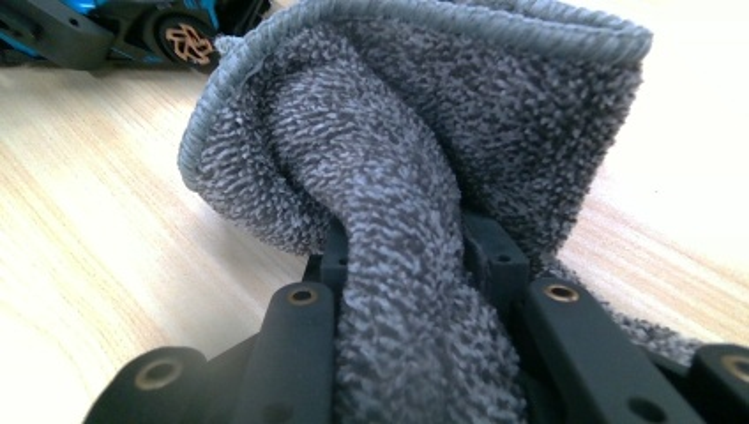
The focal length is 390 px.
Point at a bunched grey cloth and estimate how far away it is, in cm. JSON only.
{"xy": [416, 177], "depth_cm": 7.7}
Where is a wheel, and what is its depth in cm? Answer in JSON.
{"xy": [188, 36], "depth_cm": 14.4}
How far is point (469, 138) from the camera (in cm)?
8.3
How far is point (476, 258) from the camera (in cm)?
7.6
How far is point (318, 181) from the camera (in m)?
0.082
